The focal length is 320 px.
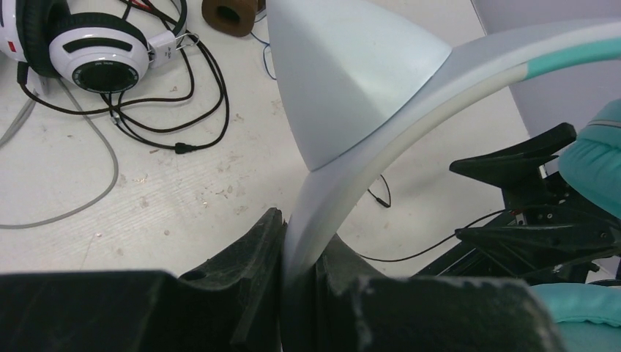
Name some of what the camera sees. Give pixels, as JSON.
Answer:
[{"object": "white band", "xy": [344, 191]}]

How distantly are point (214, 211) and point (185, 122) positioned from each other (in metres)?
0.131

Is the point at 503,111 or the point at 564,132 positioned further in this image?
the point at 503,111

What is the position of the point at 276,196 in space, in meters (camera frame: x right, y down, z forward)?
(-0.048, 0.024, 0.477)

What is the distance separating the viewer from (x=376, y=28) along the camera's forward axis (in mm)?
76

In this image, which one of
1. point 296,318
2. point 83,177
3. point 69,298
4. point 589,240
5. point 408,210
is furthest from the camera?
point 408,210

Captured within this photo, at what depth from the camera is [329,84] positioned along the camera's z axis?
77 mm

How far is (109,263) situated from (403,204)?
0.450m

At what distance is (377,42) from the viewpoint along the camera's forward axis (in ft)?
0.246

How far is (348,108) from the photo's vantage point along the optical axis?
0.077m

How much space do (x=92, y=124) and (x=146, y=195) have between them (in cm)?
11.2

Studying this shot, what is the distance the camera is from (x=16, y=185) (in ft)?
1.207

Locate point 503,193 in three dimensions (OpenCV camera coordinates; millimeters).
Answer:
(237, 16, 382)

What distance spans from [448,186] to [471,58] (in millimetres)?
569

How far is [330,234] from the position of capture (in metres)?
0.086

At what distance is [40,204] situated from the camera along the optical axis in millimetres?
374

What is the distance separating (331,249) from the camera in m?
0.094
